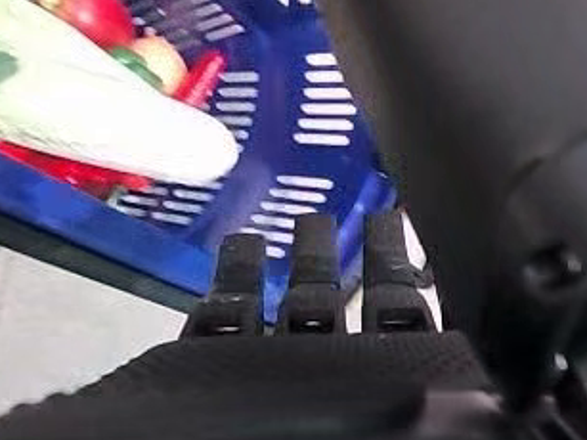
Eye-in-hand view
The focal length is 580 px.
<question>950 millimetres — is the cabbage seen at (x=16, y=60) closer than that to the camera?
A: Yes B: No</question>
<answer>A</answer>
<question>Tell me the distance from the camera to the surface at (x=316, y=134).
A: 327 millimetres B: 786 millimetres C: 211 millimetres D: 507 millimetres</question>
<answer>D</answer>
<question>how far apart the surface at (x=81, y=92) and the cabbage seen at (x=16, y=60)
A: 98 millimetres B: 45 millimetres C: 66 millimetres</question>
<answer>B</answer>
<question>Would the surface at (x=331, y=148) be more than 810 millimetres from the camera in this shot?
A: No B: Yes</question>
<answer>A</answer>
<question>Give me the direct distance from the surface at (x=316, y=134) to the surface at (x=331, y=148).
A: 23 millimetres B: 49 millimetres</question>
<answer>A</answer>
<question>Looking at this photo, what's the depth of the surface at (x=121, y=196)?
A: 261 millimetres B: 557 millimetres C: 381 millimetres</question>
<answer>B</answer>
